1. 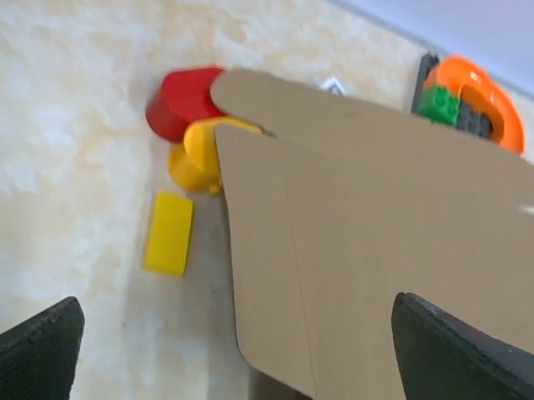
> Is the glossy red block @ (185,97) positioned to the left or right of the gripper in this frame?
left
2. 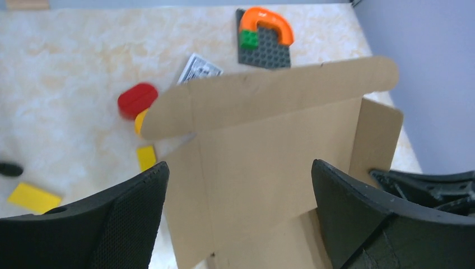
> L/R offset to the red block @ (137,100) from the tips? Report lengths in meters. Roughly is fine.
0.16 m to the left
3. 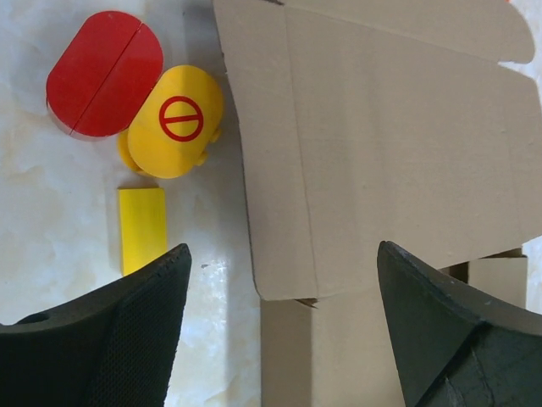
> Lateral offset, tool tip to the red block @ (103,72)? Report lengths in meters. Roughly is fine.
0.09 m to the left
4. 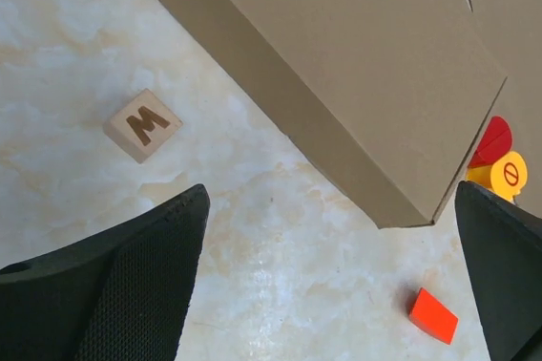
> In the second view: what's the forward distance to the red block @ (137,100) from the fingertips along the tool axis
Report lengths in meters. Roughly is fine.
roughly 0.19 m
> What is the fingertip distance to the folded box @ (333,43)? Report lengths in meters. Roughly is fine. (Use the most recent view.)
roughly 0.16 m
